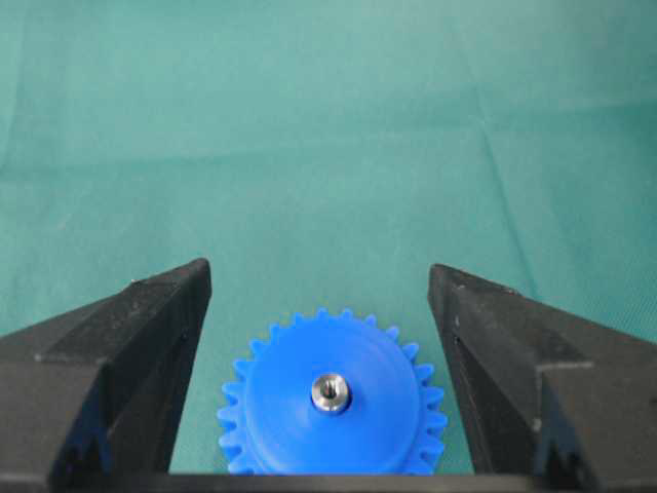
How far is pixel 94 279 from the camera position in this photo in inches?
11.65

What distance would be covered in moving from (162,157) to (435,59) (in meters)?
0.16

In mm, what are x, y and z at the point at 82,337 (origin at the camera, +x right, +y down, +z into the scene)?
(-37, 12, 103)

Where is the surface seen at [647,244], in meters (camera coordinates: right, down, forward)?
(0.145, -0.005, 0.299)

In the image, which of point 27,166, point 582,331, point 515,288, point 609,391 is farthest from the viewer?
point 27,166

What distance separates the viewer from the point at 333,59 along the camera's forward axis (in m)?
0.36

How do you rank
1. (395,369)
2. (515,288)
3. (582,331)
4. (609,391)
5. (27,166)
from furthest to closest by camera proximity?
(27,166)
(515,288)
(395,369)
(582,331)
(609,391)

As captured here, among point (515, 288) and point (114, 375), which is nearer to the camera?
point (114, 375)

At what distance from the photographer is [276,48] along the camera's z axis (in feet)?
1.21

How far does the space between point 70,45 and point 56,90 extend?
3.5 cm

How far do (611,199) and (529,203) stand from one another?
3.9cm

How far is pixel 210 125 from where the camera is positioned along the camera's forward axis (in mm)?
341

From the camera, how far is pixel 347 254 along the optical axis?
11.82 inches

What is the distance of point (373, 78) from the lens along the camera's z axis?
0.36 meters

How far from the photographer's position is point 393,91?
0.35 m

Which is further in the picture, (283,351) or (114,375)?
(283,351)

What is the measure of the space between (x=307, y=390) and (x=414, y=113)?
0.583 ft

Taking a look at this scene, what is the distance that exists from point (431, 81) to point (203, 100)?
0.12m

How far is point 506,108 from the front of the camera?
344mm

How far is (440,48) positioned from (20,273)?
0.802ft

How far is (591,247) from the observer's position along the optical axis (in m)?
0.30

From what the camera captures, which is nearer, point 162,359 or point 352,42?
point 162,359

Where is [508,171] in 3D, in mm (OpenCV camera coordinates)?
(89, -41, 323)
